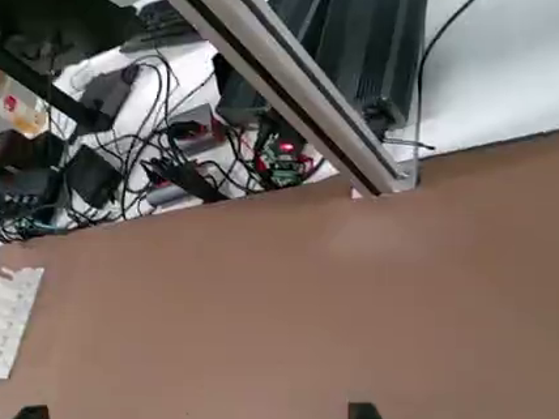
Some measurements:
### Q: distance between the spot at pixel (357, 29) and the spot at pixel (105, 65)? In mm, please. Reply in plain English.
It comes to 816 mm.

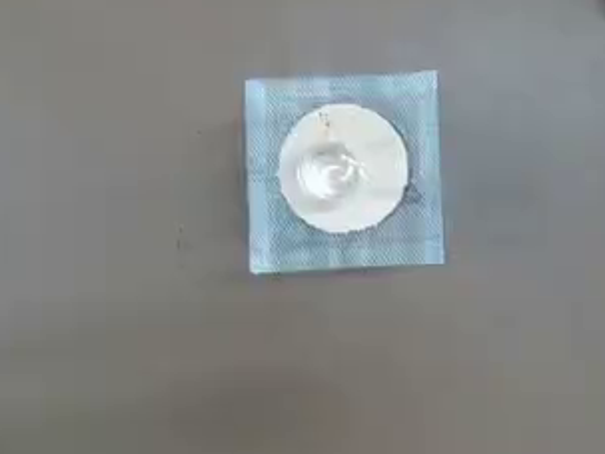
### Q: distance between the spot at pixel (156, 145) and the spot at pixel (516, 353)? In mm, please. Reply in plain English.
It comes to 337 mm.

